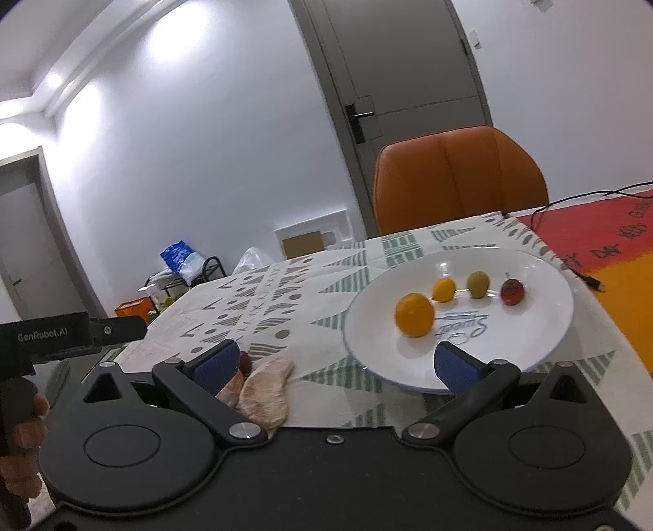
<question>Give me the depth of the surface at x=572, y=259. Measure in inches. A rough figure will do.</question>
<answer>12 in</answer>
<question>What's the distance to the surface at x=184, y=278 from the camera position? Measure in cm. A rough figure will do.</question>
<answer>180 cm</answer>
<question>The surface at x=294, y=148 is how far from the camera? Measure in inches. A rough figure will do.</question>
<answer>64 in</answer>
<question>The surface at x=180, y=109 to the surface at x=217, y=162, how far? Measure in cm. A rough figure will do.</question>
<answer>47 cm</answer>
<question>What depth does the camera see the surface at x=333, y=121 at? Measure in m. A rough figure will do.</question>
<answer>1.55 m</answer>
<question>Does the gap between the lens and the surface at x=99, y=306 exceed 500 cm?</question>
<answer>No</answer>
